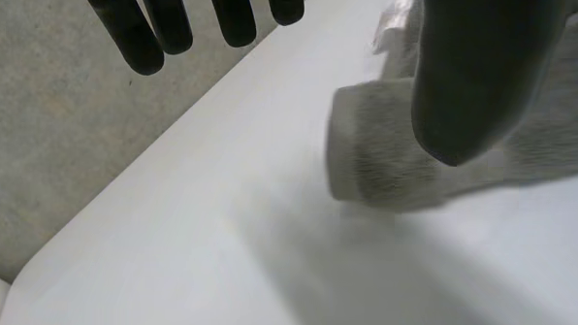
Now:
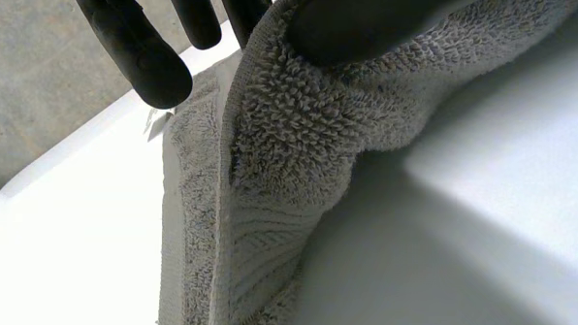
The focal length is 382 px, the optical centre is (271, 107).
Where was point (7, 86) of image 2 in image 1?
[7, 175]
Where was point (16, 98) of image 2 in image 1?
[18, 185]
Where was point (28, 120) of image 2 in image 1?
[33, 205]
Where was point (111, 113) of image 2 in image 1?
[120, 189]
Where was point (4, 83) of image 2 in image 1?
[4, 172]
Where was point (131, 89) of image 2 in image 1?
[137, 157]
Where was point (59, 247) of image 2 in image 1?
out of view
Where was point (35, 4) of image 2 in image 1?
[27, 86]
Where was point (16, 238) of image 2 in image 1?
out of view
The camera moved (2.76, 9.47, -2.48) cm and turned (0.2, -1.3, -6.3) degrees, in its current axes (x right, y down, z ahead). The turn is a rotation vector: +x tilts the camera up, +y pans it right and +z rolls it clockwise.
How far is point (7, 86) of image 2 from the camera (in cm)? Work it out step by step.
Match in image 1: (7, 175)
Lens distortion: small
Corrected for the turn = (7, 175) rotated by (-0.2, 1.3, 6.3) degrees = (14, 147)
Shift in y = 147 − 86 = 61 px
Pixels from centre = 147 − 107 = 40 px
Depth = (focal length × move down − pixels from centre × move ahead) / shift = (382 × 9.47 − 40 × (-2.48)) / 61 = (3617.54 − (-99.2)) / 61 = 3716.74 / 61 = 60.9 cm
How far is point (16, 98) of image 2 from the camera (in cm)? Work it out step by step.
Match in image 1: (18, 185)
Lens distortion: small
Corrected for the turn = (18, 185) rotated by (-0.2, 1.3, 6.3) degrees = (23, 158)
Shift in y = 158 − 98 = 60 px
Pixels from centre = 158 − 107 = 51 px
Depth = (focal length × move down − pixels from centre × move ahead) / shift = (382 × 9.47 − 51 × (-2.48)) / 60 = (3617.54 − (-126.48)) / 60 = 3744.02 / 60 = 62.4 cm
